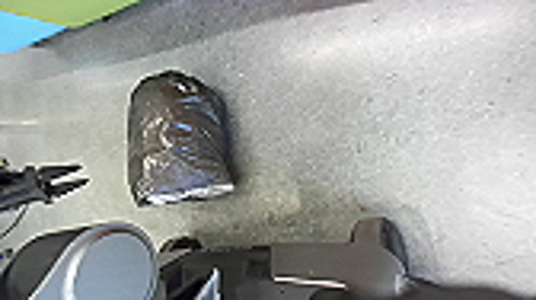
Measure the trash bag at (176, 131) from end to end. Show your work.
True size ~ 30.6 cm
Opposite edges: (172, 71), (181, 198)
Apparent size = sqrt((181 - 172)**2 + (198 - 71)**2) = 127 px
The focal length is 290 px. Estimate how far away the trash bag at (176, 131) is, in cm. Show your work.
Depth = focal length * true size / apparent size = 290 * 30.6 / 127 = 69.9 cm
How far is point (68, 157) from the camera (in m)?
1.301
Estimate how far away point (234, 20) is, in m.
0.760
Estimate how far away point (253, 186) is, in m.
0.773
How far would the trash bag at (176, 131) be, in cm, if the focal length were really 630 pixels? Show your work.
Depth = focal length * true size / apparent size = 630 * 30.6 / 127 = 151.8 cm
